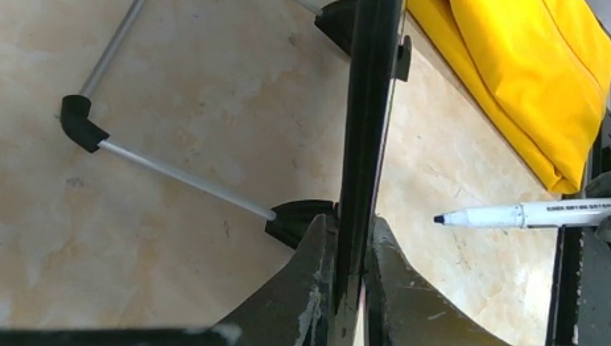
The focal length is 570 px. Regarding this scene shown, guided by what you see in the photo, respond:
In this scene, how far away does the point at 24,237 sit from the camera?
21.6cm

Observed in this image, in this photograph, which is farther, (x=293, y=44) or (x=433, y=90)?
(x=433, y=90)

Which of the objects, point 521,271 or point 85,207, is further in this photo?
point 521,271

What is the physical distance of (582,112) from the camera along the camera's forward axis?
49.8 cm

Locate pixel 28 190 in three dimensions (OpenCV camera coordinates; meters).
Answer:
(-0.104, 0.007, 0.223)

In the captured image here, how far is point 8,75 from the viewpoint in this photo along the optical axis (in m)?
0.235

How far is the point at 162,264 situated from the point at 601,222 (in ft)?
0.569

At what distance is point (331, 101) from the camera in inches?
13.81

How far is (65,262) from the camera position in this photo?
22.1 centimetres

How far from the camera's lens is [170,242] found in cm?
24.9

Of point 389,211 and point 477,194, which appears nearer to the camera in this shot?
point 389,211

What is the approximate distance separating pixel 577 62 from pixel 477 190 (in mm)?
226

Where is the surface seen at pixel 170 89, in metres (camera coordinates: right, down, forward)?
(-0.064, -0.041, 0.280)

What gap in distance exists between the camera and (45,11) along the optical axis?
0.256 meters

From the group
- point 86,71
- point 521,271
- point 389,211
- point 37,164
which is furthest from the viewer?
point 521,271

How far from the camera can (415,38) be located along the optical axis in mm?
440

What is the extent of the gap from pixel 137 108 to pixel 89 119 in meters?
0.023

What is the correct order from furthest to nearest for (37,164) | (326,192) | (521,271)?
(521,271), (326,192), (37,164)

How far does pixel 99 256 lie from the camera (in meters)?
0.229

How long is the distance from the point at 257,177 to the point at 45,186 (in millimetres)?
100

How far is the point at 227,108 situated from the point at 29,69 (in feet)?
0.303

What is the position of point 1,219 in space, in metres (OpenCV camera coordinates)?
(-0.109, 0.017, 0.213)

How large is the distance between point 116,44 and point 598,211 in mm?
218
